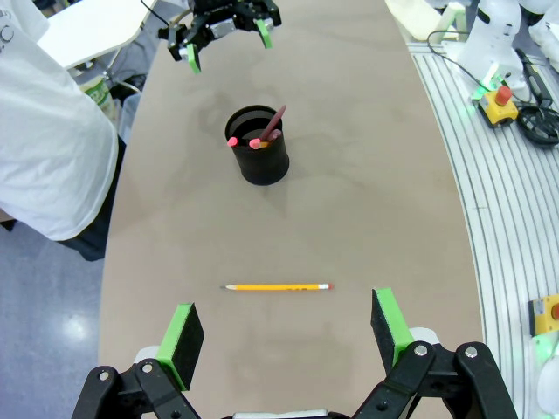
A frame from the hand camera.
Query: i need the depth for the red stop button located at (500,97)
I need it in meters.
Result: Its depth is about 0.584 m.
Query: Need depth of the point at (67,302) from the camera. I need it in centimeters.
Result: Around 149.1 cm.
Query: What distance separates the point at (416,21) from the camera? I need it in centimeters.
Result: That's 93.2 cm.
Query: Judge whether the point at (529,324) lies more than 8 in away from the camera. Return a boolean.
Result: true
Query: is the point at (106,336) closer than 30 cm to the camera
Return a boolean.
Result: false
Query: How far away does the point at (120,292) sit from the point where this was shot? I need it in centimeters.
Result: It's roughly 47.1 cm from the lens.
